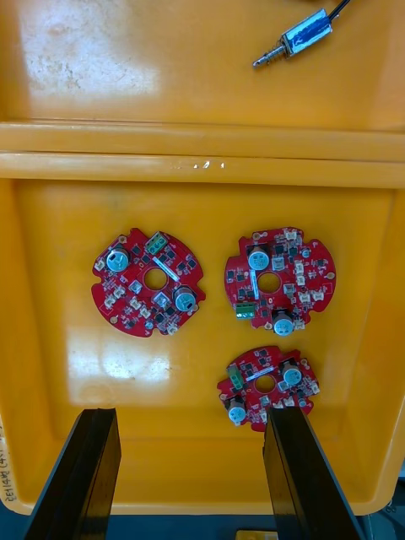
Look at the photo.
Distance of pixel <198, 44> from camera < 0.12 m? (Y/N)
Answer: N
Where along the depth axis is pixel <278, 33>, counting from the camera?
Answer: 0.225 m
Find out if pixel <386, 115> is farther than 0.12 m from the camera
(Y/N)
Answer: Y
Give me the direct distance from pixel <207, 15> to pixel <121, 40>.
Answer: 0.061 m
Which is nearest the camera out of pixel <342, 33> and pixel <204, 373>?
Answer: Pixel <342, 33>
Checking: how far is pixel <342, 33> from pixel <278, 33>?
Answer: 0.045 m
